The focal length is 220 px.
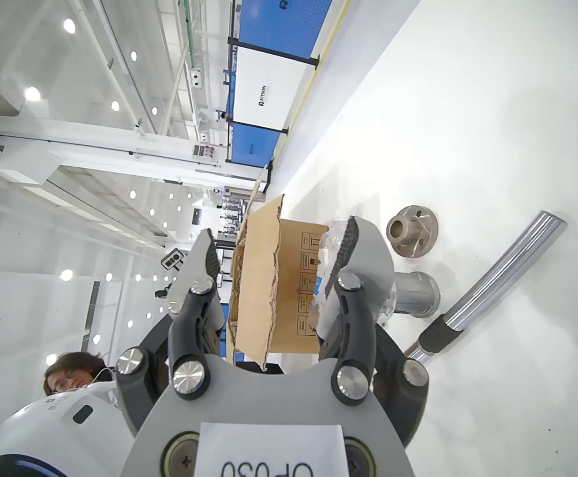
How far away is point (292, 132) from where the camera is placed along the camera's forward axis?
3.521 meters

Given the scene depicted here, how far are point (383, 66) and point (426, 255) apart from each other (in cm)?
28.4

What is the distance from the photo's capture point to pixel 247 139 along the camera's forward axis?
3.837 metres

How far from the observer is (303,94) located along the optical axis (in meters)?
3.193

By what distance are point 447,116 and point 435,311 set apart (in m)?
0.187

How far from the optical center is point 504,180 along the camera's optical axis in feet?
0.507

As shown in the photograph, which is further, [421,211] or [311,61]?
[311,61]

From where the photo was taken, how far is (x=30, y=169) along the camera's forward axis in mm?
2529

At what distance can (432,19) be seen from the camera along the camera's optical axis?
0.709 feet

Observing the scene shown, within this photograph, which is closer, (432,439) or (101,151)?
(432,439)

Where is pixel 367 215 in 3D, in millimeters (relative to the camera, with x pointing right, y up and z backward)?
(110, 33, -320)

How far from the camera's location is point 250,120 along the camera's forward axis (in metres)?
3.551

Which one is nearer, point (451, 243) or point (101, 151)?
point (451, 243)

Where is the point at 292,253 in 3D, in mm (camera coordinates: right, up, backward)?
(0, -27, -399)

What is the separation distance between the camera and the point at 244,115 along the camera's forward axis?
3463mm

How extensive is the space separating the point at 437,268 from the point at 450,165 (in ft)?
0.319

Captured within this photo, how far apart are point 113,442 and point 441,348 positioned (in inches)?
25.55

